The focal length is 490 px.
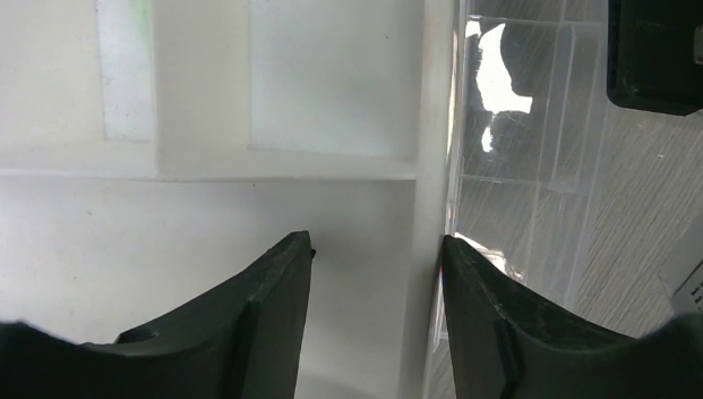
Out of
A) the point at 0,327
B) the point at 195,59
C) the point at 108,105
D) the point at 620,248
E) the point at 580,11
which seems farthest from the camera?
the point at 620,248

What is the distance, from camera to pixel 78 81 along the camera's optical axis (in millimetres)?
192

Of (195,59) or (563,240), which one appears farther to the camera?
(563,240)

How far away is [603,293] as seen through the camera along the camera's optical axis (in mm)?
330

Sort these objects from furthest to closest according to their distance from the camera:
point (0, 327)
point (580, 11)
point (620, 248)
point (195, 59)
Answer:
point (620, 248)
point (580, 11)
point (195, 59)
point (0, 327)

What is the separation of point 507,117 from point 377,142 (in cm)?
17.0

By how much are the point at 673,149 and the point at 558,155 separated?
0.07 m

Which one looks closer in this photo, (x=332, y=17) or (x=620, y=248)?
(x=332, y=17)

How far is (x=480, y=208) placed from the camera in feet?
1.11

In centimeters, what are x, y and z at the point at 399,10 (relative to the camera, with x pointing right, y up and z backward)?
(1.7, 6.8, -17.3)

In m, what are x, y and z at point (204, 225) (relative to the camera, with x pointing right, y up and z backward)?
(-0.058, -0.010, -0.197)

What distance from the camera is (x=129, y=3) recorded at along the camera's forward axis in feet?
0.62

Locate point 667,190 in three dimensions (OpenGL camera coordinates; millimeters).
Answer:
(207, 6, -305)

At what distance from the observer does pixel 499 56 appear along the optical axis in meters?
0.31

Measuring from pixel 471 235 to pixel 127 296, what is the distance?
0.22 meters

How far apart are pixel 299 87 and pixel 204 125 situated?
37 mm

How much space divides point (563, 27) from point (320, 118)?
0.659ft

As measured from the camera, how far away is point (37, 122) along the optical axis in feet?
0.60

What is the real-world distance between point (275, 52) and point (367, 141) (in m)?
0.05

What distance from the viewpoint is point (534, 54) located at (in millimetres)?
307

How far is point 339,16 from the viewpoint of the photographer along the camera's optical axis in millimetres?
178

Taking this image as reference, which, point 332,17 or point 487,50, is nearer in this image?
point 332,17

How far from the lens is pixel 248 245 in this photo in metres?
0.20
